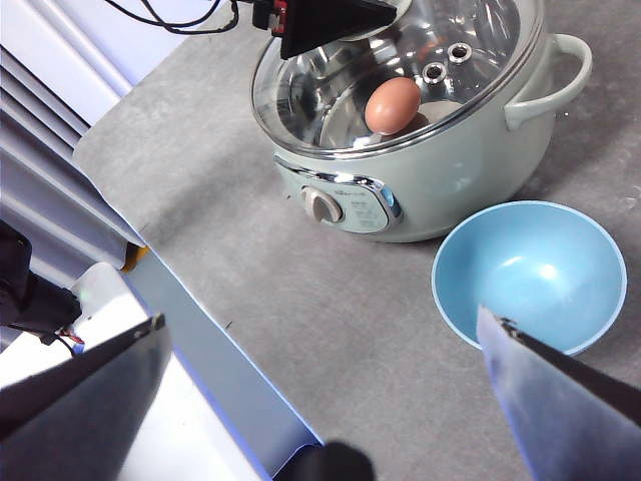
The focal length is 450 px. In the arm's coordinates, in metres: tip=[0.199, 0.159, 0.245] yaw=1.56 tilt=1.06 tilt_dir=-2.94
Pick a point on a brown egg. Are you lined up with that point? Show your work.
Brown egg: at (394, 104)
Where the gripper would land, going straight down: (442, 476)
Gap right in the picture ≈ 0.011 m, ignoring height (the point only appears left of the landing spot because of the viewpoint)
Gap up in the picture ≈ 0.278 m
Picture right, in the arm's axes = (cos(yaw), sin(yaw)) = (cos(1.56), sin(1.56)) = (0.011, 1.000)
Picture up, in the arm's axes = (-sin(yaw), cos(yaw)) = (-1.000, 0.011)
Move = gap right × picture right + gap up × picture up = 0.011 × (0.011, 1.000) + 0.278 × (-1.000, 0.011) = (-0.278, 0.014) m
Target = tip + move = (0.199, 0.159) + (-0.278, 0.014) = (-0.079, 0.173) m
Length of the move = √((-0.278)² + 0.014²) = 0.278 m
Lined up (within 0.02 m)? 0.278 ≥ 0.02, so no
